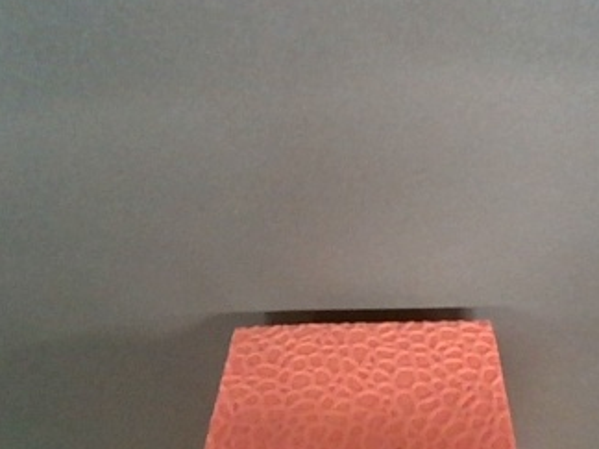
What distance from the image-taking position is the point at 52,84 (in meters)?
0.163

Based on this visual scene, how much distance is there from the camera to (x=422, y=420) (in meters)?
0.132

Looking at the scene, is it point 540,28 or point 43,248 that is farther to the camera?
point 43,248

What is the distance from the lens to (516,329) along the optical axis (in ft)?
0.558

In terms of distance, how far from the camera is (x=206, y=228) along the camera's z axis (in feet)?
0.562

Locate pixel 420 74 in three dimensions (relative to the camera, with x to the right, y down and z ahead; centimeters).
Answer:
(2.6, -3.1, 14.9)

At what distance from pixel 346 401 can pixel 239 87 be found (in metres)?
0.069

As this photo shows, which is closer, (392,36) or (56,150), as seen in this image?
(392,36)

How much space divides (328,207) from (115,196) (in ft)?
0.159

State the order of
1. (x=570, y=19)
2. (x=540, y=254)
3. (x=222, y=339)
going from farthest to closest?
1. (x=222, y=339)
2. (x=540, y=254)
3. (x=570, y=19)

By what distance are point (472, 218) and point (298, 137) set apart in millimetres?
43

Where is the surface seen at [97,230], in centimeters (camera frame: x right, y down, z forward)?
(-4.6, 0.1, 17.6)

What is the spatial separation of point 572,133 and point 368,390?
0.230ft

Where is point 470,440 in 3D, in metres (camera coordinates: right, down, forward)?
(0.031, 0.040, 0.126)

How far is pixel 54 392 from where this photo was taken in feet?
0.646

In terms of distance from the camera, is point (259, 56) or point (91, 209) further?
point (91, 209)

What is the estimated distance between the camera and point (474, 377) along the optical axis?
0.140m

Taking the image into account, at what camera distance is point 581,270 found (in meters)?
0.161

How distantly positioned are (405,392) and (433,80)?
2.55 inches

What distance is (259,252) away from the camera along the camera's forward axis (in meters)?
0.172

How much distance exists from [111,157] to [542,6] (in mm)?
99

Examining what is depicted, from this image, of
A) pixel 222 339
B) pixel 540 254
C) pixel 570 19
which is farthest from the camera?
pixel 222 339

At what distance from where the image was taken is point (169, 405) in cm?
19.4
